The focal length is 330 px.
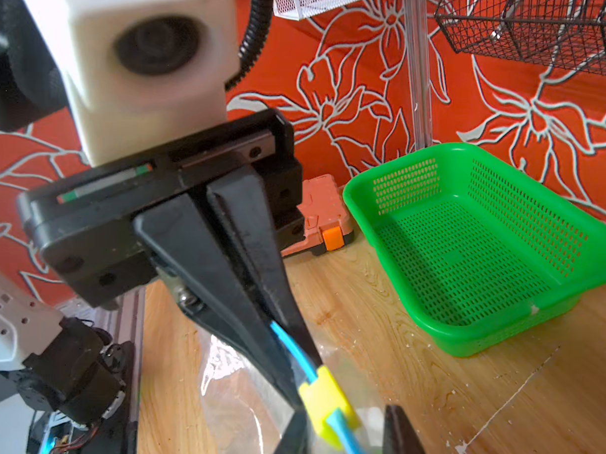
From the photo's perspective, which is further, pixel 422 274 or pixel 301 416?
pixel 422 274

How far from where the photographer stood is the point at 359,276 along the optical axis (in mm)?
561

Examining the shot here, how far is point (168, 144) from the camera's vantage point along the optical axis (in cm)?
14.7

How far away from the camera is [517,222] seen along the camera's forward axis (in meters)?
0.497

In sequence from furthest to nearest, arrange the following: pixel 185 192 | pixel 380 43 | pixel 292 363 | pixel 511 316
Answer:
1. pixel 380 43
2. pixel 511 316
3. pixel 185 192
4. pixel 292 363

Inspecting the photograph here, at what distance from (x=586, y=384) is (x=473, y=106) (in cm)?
53.5

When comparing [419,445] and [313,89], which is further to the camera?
[313,89]

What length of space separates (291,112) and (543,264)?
55.9 cm

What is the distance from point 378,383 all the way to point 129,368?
1.291 ft

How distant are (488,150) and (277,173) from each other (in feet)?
2.221

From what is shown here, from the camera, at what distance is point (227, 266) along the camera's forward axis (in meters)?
0.130

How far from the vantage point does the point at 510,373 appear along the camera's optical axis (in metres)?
0.365

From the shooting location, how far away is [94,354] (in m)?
0.461

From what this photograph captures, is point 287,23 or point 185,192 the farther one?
point 287,23

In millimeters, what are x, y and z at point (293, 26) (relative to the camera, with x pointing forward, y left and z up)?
(676, 14, 369)

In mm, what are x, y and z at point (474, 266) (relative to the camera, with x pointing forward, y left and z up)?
(498, -274, -59)

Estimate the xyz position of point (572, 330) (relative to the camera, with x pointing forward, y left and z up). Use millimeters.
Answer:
(377, -342, -123)

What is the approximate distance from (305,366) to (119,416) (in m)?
0.500

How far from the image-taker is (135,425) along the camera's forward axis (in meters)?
0.482

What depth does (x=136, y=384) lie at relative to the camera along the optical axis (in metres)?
0.538

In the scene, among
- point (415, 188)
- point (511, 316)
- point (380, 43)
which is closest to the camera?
point (511, 316)

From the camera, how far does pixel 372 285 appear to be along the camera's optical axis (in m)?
0.539

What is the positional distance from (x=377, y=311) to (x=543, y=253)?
26.1 centimetres
